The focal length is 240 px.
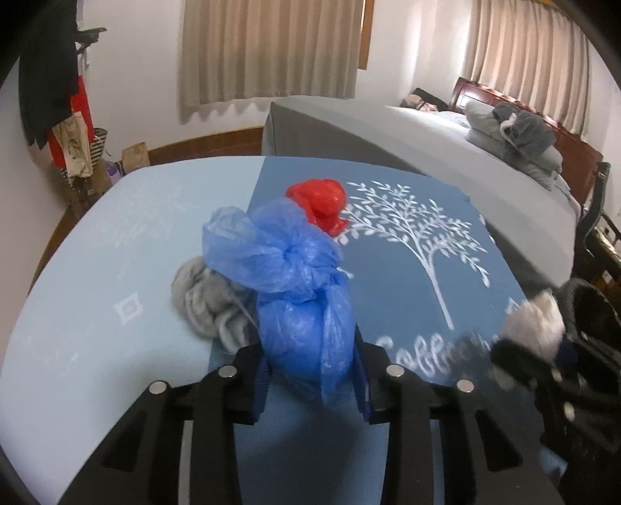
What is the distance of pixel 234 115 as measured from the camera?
159.1 centimetres

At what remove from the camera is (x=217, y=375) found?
7.2 cm

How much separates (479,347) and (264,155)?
1575mm

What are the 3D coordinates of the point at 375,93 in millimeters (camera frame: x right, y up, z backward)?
(688, 1806, -1962)

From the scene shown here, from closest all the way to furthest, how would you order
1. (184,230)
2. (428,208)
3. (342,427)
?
(342,427), (184,230), (428,208)

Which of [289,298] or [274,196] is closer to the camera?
[289,298]

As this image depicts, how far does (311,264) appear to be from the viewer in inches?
4.00

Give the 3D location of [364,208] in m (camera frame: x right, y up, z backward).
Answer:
(0.060, 0.063, -0.255)

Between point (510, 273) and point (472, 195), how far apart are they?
37.7 centimetres

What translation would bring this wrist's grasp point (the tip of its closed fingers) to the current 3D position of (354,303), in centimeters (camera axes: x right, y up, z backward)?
(3.1, 0.7, -3.6)

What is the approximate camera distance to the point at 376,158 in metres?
0.704

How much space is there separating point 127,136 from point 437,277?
2100 mm

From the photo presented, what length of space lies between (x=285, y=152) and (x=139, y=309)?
4.406 feet

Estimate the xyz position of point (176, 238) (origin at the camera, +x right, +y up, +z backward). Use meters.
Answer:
(-0.127, 0.025, -0.200)

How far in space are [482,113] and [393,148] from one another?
1.042 metres

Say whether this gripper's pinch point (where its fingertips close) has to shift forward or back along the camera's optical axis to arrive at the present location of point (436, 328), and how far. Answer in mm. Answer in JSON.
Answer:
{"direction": "forward", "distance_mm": 23}

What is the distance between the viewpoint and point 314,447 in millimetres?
98

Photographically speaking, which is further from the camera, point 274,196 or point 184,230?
point 274,196

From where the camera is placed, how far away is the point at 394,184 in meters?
0.308

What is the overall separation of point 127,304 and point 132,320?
0.018 meters

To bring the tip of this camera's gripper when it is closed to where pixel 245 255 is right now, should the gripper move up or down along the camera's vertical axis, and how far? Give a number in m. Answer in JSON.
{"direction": "up", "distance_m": 0.039}

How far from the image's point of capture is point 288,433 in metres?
0.103

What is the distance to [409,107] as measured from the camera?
2083 millimetres

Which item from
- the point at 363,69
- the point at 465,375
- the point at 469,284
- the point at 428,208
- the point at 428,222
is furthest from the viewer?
the point at 363,69

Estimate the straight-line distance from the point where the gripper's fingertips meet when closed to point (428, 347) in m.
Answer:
0.086

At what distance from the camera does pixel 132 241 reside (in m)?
0.193

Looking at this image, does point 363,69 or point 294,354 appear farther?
point 363,69
